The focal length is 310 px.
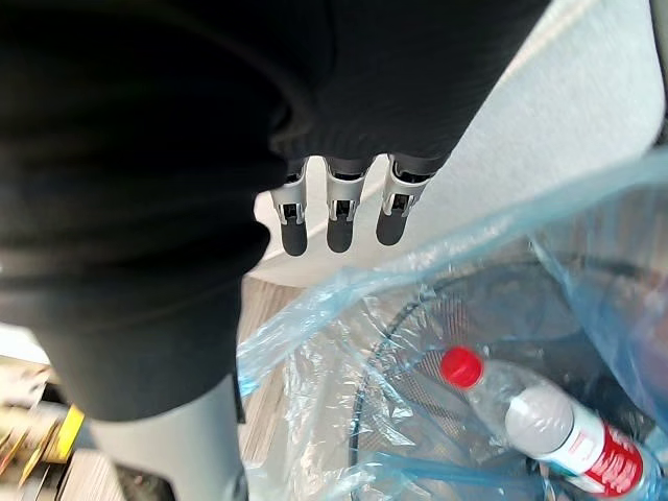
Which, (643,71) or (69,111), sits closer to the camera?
(69,111)

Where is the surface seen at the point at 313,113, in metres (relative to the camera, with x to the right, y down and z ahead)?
(-0.002, -0.030, 0.063)

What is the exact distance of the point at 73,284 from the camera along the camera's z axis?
4.9 centimetres

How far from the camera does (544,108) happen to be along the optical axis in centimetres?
20.7

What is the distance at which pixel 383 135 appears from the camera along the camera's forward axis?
2.91 inches

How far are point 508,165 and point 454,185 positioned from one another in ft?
0.13

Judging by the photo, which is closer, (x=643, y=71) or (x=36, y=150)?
(x=36, y=150)

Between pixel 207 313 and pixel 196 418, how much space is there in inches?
0.97

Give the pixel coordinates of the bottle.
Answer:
[552,422]

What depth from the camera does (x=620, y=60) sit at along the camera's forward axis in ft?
0.59

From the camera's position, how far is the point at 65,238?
0.149 ft

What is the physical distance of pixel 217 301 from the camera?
0.205 feet

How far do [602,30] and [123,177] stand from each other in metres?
0.25

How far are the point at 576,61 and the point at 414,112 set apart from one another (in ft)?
0.64

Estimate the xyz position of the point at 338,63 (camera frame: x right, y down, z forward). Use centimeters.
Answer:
(0.2, -3.4, 5.3)

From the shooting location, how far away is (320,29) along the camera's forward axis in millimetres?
47

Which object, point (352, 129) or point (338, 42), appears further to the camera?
point (352, 129)

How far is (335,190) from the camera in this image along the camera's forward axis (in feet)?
0.47
